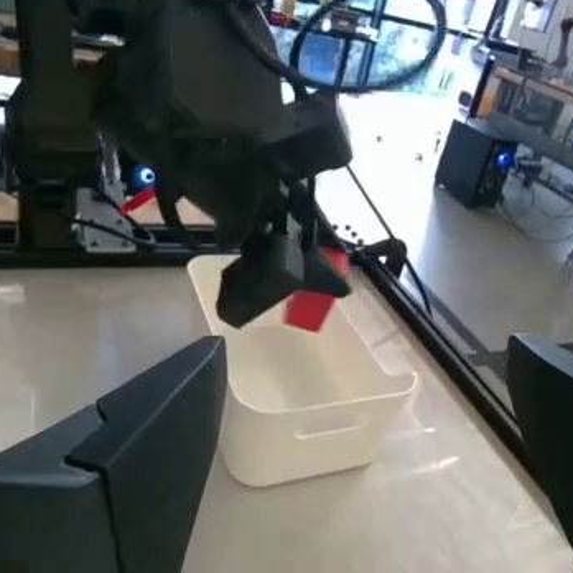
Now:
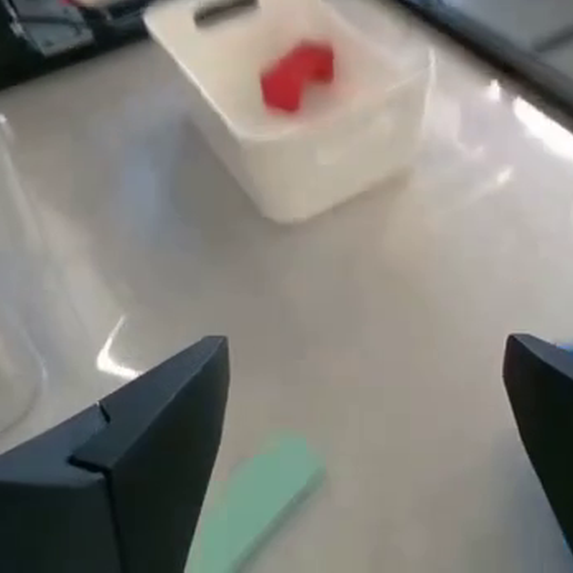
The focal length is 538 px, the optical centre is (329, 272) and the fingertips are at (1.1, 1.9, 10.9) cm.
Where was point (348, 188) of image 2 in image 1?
[311, 468]
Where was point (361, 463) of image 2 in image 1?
out of view
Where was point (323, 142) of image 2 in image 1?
[305, 424]
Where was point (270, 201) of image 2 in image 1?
[238, 460]
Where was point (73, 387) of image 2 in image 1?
out of view
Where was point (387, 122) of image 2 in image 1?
[364, 421]
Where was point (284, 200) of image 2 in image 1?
[251, 461]
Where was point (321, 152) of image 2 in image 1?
[299, 427]
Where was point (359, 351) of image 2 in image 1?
out of view
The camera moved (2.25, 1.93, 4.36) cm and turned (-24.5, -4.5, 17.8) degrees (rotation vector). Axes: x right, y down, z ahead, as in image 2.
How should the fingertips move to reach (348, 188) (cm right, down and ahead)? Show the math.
Match in image 1: (311, 468)
Lens distortion: small
Corrected for the turn = (311, 468) rotated by (24.5, 4.5, -17.8) degrees = (376, 223)
Disparity in y = 223 - 188 = 35 px
Pixels from centre = 223 - 272 = -49 px
Depth = (focal length * move down - pixels from centre * move ahead) / disparity = (538 * 1.93 - (-49) * 4.36) / 35 = (1038.34 - (-213.64)) / 35 = 1251.98 / 35 = 35.8 cm
Right of the camera = (x - centre x) * depth / focal length = (348 - 329) * 35.8 / 538 = 1.3 cm
Down from the camera = (y - centre y) * depth / focal length = (188 - 272) * 35.8 / 538 = -5.6 cm
Offset = (right, down, depth) - fingertips = (1.3, -5.6, 35.8) - (1.1, 1.9, 10.9) = (0.2, -7.5, 24.9) cm
If I closed now, would that point be between the fingertips? no
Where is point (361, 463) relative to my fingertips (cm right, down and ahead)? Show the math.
Match in image 1: out of view, so can't triangulate
Depth by eye: about 26.8 cm
Right of the camera = (x - centre x) * depth / focal length = (361 - 329) * 26.8 / 538 = 1.6 cm
Down from the camera = (y - centre y) * depth / focal length = (463 - 272) * 26.8 / 538 = 9.5 cm
Offset = (right, down, depth) - fingertips = (1.6, 9.5, 26.8) - (1.1, 1.9, 10.9) = (0.5, 7.6, 15.9) cm
If I closed now, would that point be between the fingertips? no
